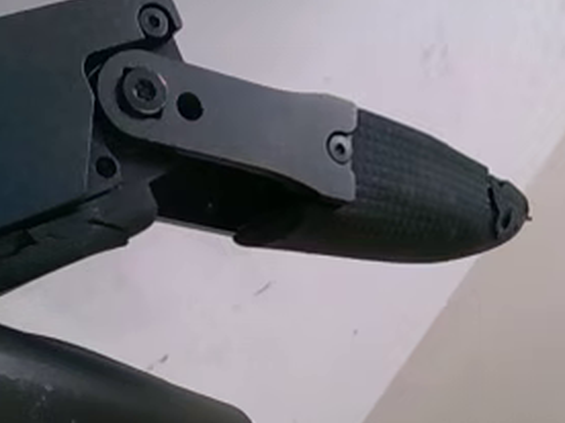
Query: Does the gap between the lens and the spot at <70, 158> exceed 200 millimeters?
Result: no
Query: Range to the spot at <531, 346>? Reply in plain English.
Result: The distance between the lens and the spot at <531, 346> is 559 millimeters.
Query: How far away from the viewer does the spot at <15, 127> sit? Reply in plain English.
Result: Relative to the camera, the spot at <15, 127> sits at a depth of 79 millimeters.
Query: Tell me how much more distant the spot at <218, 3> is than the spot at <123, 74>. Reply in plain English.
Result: Seen from the camera, the spot at <218, 3> lies further off than the spot at <123, 74> by about 204 millimeters.
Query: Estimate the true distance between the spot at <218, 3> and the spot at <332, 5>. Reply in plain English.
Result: Going straight from the spot at <218, 3> to the spot at <332, 5> covers 68 millimeters.
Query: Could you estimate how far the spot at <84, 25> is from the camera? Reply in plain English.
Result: From the viewpoint of this photo, the spot at <84, 25> is 87 millimeters away.
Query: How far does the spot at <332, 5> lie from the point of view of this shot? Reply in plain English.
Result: From the lens, the spot at <332, 5> is about 342 millimeters away.
